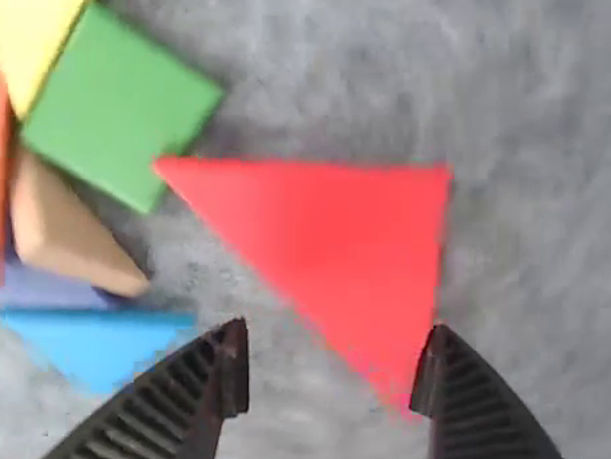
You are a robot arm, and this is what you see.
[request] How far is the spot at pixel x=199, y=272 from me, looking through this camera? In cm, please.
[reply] about 15.8 cm
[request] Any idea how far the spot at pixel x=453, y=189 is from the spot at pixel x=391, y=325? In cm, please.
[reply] about 3.7 cm
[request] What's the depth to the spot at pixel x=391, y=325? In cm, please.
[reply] about 15.0 cm
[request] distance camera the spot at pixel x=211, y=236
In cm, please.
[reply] about 15.5 cm
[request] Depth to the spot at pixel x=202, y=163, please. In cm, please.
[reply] about 14.2 cm
